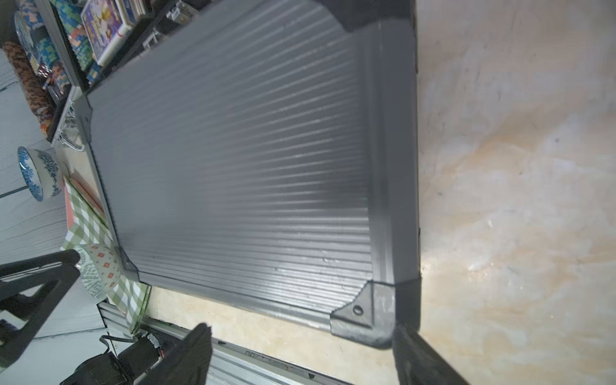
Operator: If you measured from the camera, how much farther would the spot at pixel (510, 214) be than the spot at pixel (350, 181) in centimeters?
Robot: approximately 4.4 centimeters
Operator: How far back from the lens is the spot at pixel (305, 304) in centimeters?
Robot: approximately 15.0 centimeters
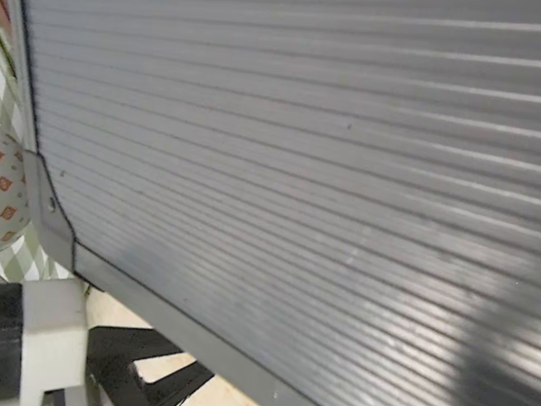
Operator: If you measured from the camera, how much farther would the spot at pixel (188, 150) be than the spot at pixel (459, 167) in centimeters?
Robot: approximately 6.6 centimeters
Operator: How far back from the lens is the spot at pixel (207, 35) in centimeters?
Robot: approximately 13.2 centimeters
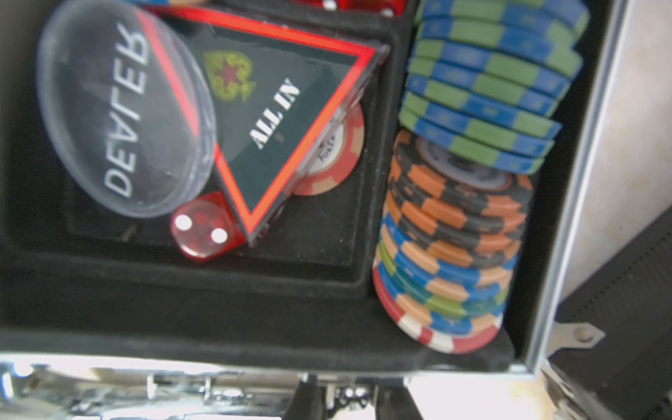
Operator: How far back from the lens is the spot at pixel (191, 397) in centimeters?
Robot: approximately 8.5 centimeters
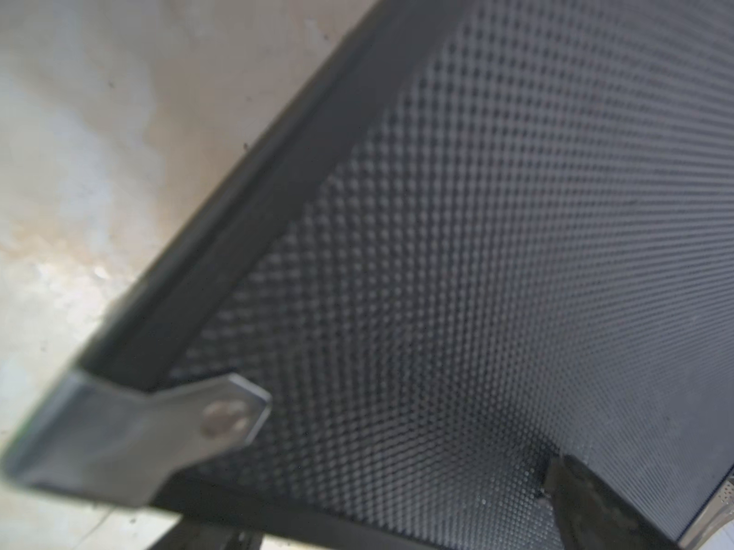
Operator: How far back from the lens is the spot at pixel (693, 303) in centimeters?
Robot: approximately 8.3 centimeters
